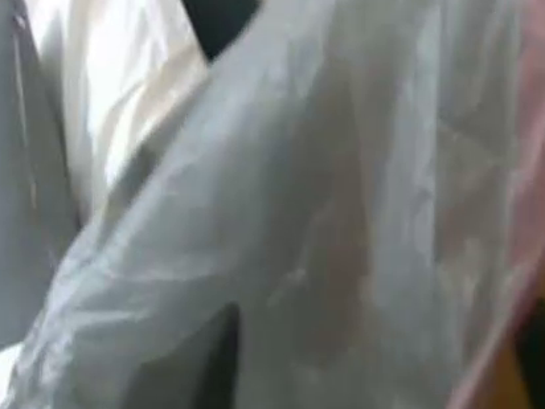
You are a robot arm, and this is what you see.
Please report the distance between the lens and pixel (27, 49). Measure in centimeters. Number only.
80.1

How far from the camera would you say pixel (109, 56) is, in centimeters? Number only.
81.1

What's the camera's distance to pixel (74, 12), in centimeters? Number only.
81.5

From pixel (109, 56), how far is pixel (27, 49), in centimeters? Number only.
9.3

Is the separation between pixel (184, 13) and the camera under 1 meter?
Yes.

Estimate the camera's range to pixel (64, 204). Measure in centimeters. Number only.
80.7

